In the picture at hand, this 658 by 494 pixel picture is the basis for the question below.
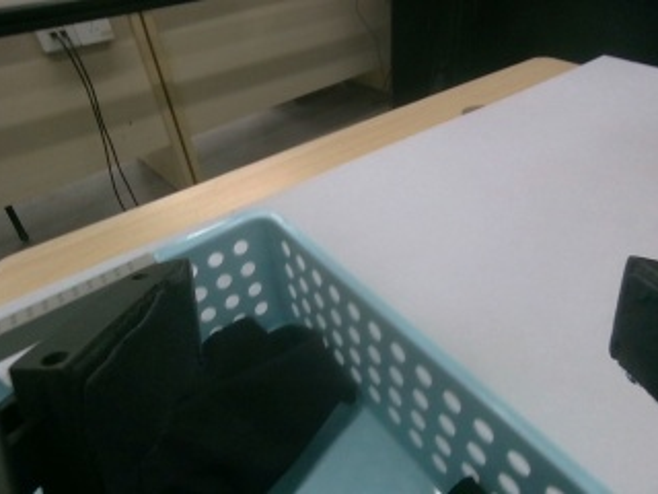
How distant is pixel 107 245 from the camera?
0.401m

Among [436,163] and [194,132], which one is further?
[194,132]

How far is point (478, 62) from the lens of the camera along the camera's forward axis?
4.638 ft

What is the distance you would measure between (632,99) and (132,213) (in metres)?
0.579

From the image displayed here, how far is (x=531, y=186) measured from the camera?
389mm

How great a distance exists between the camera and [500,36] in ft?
4.243

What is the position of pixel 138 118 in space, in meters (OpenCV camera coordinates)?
(-0.558, -0.379, 1.342)

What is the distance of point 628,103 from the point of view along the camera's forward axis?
0.508 meters

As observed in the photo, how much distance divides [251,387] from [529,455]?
0.138 m

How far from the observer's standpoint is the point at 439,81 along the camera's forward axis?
154.7 centimetres

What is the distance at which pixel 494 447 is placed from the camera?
156 millimetres

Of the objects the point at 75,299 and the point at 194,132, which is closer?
the point at 75,299

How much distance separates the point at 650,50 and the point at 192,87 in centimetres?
122.8

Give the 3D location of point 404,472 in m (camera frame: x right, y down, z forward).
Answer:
(0.036, 0.108, 0.210)

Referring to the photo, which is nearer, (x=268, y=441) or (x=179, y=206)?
(x=268, y=441)

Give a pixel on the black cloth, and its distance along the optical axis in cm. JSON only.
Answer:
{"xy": [264, 398], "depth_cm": 23.0}

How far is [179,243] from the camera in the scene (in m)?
0.230

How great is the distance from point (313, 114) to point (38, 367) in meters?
2.128
